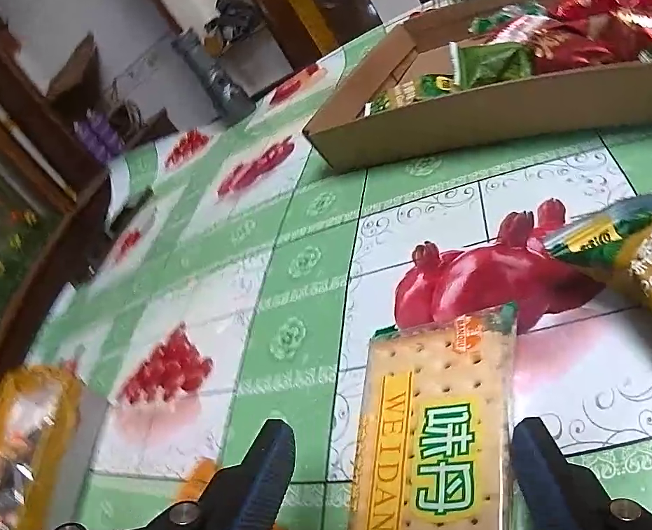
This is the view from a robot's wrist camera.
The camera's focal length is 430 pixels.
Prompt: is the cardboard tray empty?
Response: no, there are snack packets in it

Prompt: From the camera's point of view, is the surface at (400, 395) or the long shallow brown cardboard tray at (565, 114) farther away?
Response: the long shallow brown cardboard tray at (565, 114)

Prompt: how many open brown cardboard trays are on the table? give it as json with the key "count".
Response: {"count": 1}

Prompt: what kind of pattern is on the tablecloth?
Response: it has green bands and white tile-like squares printed with red fruit.

Prompt: Is the distance from the camera to the surface at (580, 280) smaller than the distance from the camera to the surface at (300, 11)? Yes or no?
Response: yes

